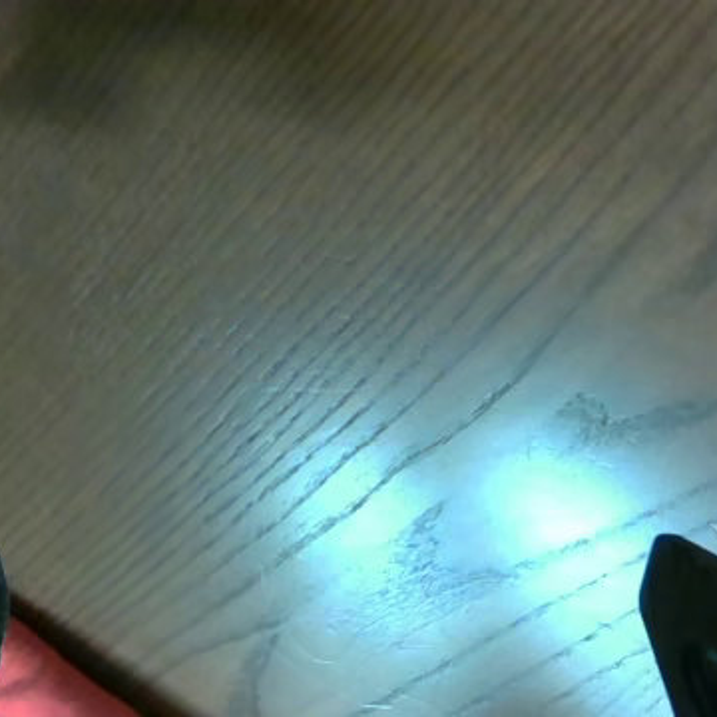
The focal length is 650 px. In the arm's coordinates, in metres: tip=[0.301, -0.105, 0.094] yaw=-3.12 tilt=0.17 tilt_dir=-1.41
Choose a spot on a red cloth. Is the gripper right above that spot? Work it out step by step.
Red cloth: pixel (38, 688)
Where the gripper would land: (328, 380)
Gap right in the picture ≈ -0.106 m
Gap up in the picture ≈ -0.122 m
Picture right, in the arm's axes = (cos(yaw), sin(yaw)) = (cos(-3.12), sin(-3.12)) = (-1.000, -0.022)
Picture up, in the arm's axes = (-sin(yaw), cos(yaw)) = (0.022, -1.000)
Move = gap right × picture right + gap up × picture up = -0.106 × (-1.000, -0.022) + (-0.122) × (0.022, -1.000) = (0.103, 0.124) m
New position = tip + move = (0.301, -0.105) + (0.103, 0.124) = (0.404, 0.019) m
Distance to move = √(0.103² + 0.124²) = 0.161 m
Lined up (within 0.02 m)? 0.161 ≥ 0.02, so no
